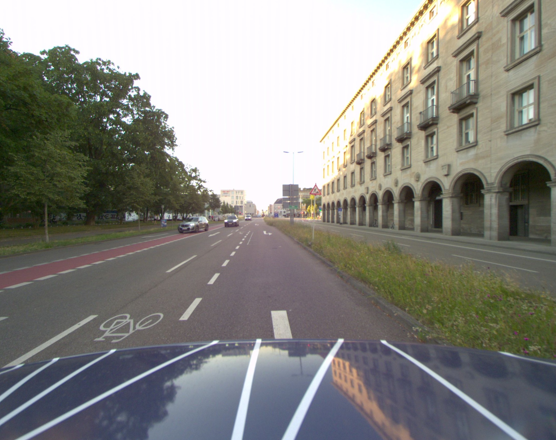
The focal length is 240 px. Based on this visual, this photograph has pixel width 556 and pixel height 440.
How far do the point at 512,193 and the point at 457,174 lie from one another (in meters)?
3.88

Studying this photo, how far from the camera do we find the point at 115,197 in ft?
79.5

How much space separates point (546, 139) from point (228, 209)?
71960mm

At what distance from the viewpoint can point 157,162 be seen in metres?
28.4

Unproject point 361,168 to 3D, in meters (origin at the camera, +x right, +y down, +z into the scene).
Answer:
(12.14, -7.59, 37.11)

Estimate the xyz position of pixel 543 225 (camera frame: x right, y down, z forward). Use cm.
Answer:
(1692, 38, 1707)

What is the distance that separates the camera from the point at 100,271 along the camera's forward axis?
24.1ft

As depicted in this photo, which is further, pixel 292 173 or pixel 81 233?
pixel 292 173

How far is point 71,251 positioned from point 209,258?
27.5ft

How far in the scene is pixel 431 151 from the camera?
22.6m

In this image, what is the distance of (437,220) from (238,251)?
23.7 metres

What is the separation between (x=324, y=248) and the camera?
1025 centimetres

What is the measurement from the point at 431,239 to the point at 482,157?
6334 millimetres

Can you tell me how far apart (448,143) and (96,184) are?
3157 centimetres

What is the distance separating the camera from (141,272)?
23.7ft

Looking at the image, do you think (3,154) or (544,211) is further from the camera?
(544,211)

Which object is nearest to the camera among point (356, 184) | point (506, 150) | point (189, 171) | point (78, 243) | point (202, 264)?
point (202, 264)

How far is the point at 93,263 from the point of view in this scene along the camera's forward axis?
28.3 feet

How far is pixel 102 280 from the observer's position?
6316 millimetres

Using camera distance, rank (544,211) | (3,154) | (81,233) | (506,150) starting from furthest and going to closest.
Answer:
(81,233) > (544,211) > (506,150) > (3,154)

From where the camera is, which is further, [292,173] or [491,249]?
[292,173]

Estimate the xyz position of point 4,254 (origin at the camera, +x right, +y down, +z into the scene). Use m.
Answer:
(-12.70, 1.60, 10.20)

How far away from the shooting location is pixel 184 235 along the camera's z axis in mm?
20692
